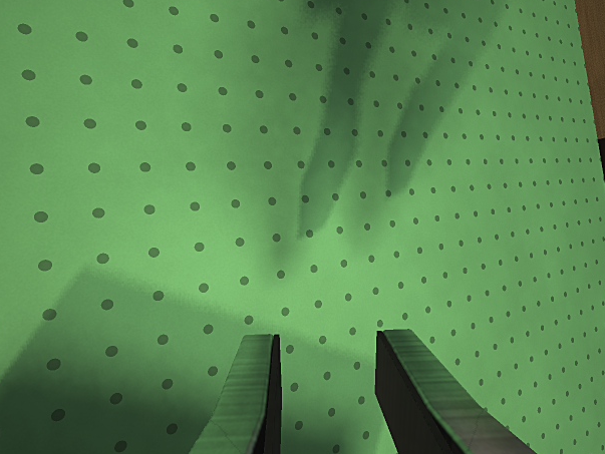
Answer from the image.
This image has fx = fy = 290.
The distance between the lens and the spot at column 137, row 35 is 11.3 centimeters.
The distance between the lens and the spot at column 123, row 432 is 10.1 centimeters.
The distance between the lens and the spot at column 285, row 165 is 13.5 centimeters.
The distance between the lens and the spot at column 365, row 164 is 15.3 centimeters.
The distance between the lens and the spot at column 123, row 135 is 10.8 centimeters.
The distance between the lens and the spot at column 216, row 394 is 11.5 centimeters.
